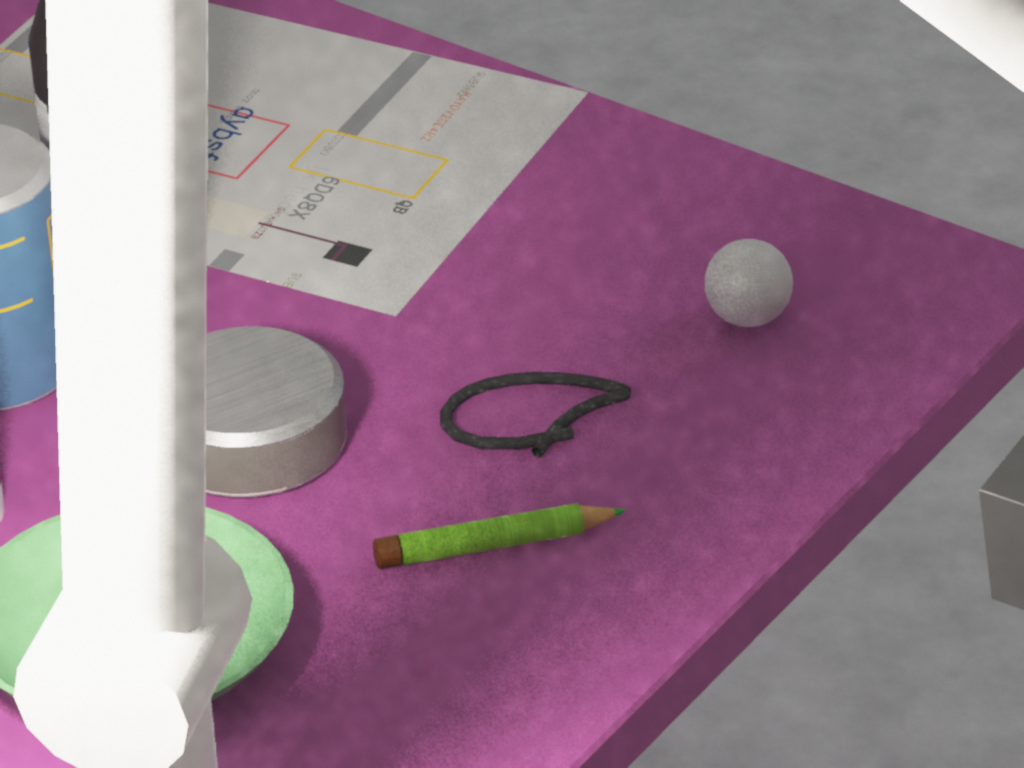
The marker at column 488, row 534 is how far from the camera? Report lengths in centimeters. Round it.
~140 centimeters.
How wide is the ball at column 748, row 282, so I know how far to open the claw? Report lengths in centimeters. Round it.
~4 centimeters.
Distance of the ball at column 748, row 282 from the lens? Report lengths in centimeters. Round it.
~151 centimeters.
